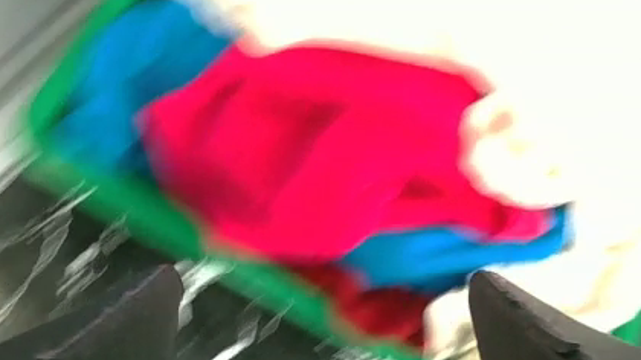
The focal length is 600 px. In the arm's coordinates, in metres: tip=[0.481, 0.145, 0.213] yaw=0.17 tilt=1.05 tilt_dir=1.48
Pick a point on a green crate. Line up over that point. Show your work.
Green crate: at (118, 199)
Where the gripper would land: (178, 281)
Gap right in the picture ~ -0.039 m
Gap up in the picture ~ 0.036 m
Picture right, in the arm's axes = (cos(yaw), sin(yaw)) = (cos(0.17), sin(0.17)) = (0.986, 0.169)
Picture up, in the arm's axes = (-sin(yaw), cos(yaw)) = (-0.169, 0.986)
Move = gap right * picture right + gap up * picture up = -0.039 * (0.986, 0.169) + 0.036 * (-0.169, 0.986) = (-0.045, 0.029) m
New position = tip + move = (0.481, 0.145) + (-0.045, 0.029) = (0.436, 0.174) m
Length of the move = sqrt((-0.045)**2 + 0.029**2) = 0.054 m
Lined up already (within 0.02 m)? 0.054 >= 0.02, so no
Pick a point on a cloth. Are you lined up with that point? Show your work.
Cloth: at (304, 150)
Where the gripper would land: (178, 281)
Gap right in the picture ~ 0.035 m
Gap up in the picture ~ 0.059 m
Picture right, in the arm's axes = (cos(yaw), sin(yaw)) = (cos(0.17), sin(0.17)) = (0.986, 0.169)
Picture up, in the arm's axes = (-sin(yaw), cos(yaw)) = (-0.169, 0.986)
Move = gap right * picture right + gap up * picture up = 0.035 * (0.986, 0.169) + 0.059 * (-0.169, 0.986) = (0.025, 0.064) m
New position = tip + move = (0.481, 0.145) + (0.025, 0.064) = (0.506, 0.209) m
Length of the move = sqrt(0.025**2 + 0.064**2) = 0.069 m
Lined up (within 0.02 m)? 0.069 >= 0.02, so no
